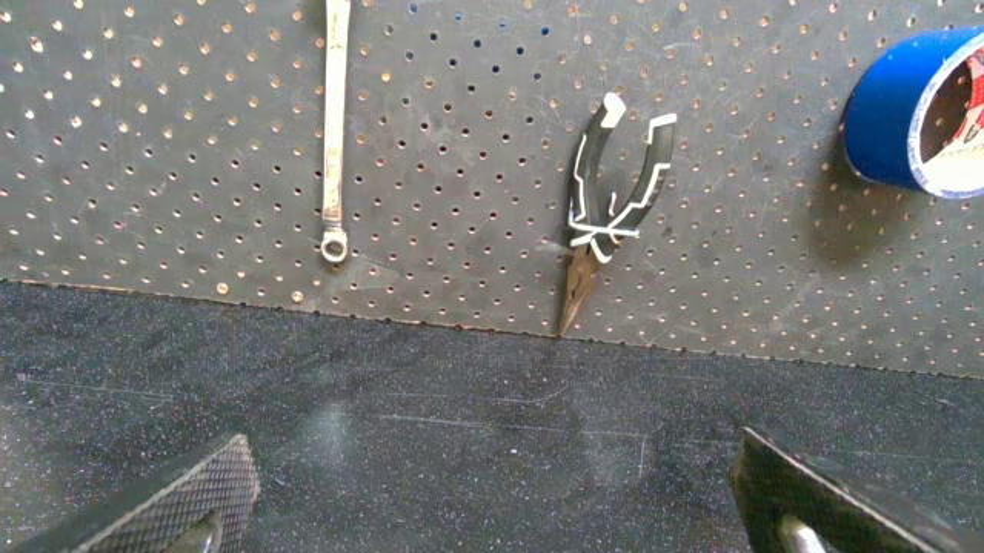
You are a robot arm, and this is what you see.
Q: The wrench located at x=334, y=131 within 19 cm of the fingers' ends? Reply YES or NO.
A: NO
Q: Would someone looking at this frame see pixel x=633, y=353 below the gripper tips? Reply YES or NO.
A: NO
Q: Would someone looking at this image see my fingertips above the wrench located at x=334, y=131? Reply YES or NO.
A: NO
